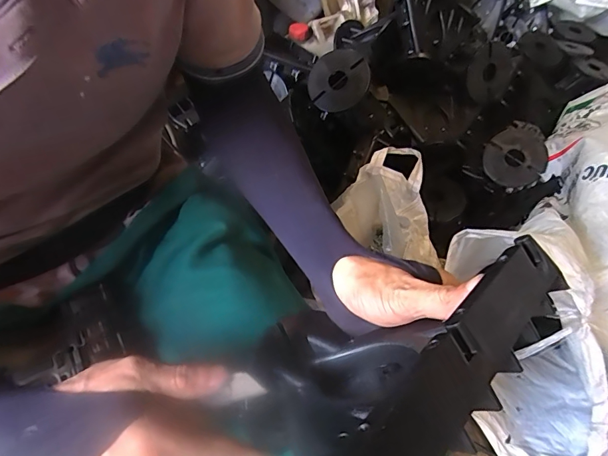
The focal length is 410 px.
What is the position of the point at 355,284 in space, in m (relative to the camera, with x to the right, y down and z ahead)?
(0.036, 0.040, 0.294)

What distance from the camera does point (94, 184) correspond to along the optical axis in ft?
1.250

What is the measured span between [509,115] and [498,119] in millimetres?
37

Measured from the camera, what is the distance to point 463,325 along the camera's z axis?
0.201 m

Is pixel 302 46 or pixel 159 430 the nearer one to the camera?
pixel 159 430

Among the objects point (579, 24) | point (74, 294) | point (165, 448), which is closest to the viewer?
point (165, 448)

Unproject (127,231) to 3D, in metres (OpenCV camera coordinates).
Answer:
(-0.184, 0.004, 0.427)

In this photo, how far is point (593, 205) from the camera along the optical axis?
65.9 centimetres

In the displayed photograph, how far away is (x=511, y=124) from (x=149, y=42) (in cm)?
95.4

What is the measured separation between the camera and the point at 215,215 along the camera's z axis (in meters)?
0.432

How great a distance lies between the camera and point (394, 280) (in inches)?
11.22

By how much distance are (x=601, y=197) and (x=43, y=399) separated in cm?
76.7

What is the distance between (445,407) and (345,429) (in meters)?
0.050

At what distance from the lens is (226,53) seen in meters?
0.347

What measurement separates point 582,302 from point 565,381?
393mm

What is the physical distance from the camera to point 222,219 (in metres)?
0.429

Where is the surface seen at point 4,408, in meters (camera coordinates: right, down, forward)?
(-0.181, 0.109, 0.245)

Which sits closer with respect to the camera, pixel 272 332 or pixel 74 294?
pixel 272 332

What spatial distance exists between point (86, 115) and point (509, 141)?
842mm

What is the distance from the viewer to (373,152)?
82.1 cm

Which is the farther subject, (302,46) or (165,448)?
(302,46)

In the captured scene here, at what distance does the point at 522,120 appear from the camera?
1016 mm

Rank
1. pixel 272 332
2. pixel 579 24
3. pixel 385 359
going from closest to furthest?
pixel 385 359, pixel 272 332, pixel 579 24
